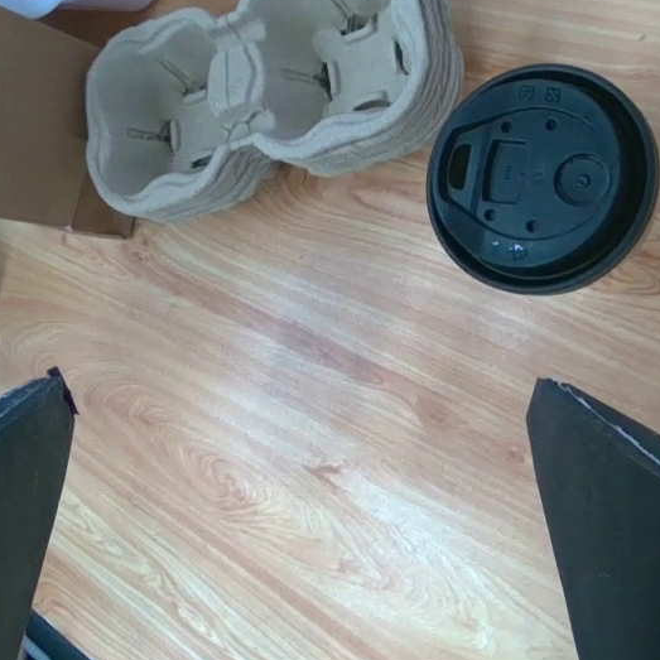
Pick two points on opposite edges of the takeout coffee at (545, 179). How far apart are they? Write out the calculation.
Real size ≈ 8.2 cm
Edge pixels: (430, 172), (655, 187)
Size in pixels = √((655 − 430)² + (187 − 172)²) = 225 px
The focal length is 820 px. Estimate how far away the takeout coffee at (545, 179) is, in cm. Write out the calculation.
Depth = focal length × real size / size in pixels = 820 × 8.2 / 225 = 29.9 cm
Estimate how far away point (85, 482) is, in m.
0.56
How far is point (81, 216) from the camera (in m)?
0.51
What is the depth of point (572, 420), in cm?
12.5
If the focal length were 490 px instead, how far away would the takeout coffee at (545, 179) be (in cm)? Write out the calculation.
Depth = focal length × real size / size in pixels = 490 × 8.2 / 225 = 17.9 cm
